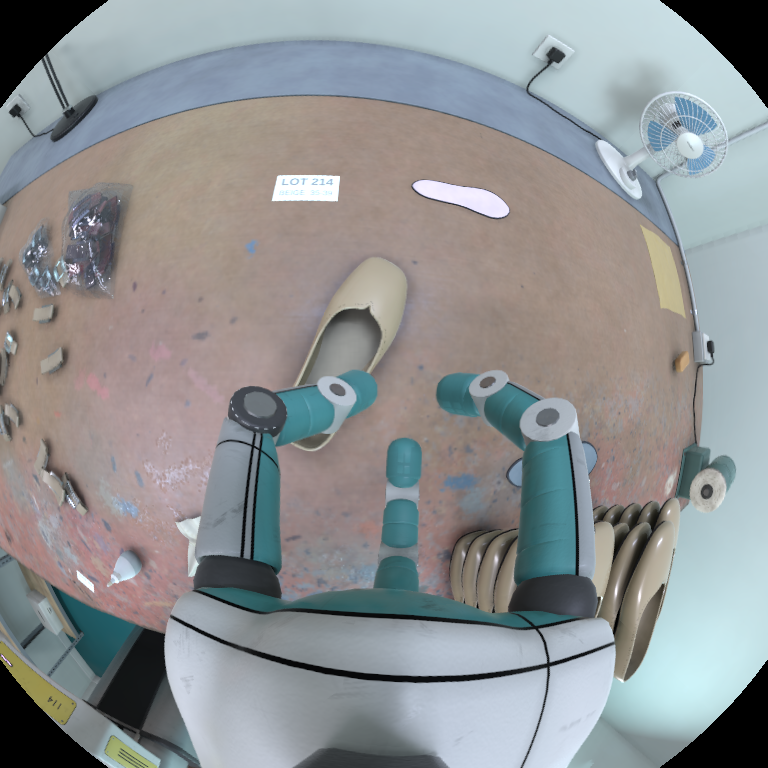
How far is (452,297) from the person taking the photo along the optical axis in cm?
33.7

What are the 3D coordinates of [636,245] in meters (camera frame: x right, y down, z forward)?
(0.625, -0.343, 0.446)

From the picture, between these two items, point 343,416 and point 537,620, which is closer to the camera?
point 537,620

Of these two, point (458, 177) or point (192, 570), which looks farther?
point (458, 177)

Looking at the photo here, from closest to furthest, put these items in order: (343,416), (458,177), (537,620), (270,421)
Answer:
(537,620) < (270,421) < (343,416) < (458,177)

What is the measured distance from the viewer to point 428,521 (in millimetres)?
329

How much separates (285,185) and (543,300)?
0.40m

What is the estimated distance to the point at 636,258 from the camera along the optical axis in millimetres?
442

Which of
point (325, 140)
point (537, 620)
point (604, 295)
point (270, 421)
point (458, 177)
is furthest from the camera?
point (604, 295)

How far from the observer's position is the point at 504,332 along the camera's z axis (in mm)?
351

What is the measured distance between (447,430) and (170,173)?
0.55 metres

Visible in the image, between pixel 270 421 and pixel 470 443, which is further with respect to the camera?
pixel 470 443

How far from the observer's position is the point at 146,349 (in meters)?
0.26

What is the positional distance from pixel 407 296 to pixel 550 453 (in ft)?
0.95

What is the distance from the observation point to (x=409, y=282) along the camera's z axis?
1.068ft

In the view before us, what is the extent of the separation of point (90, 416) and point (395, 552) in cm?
42.6

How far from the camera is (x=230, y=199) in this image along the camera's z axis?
0.918 feet

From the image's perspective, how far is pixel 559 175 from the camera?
1.291ft

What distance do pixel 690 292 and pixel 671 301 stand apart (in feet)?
0.79

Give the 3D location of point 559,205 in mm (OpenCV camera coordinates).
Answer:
(327, -333, 386)

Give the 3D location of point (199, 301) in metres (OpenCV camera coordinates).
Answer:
(-0.216, -0.097, 0.276)

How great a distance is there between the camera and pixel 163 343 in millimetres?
266

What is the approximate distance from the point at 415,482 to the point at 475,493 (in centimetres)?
25.1
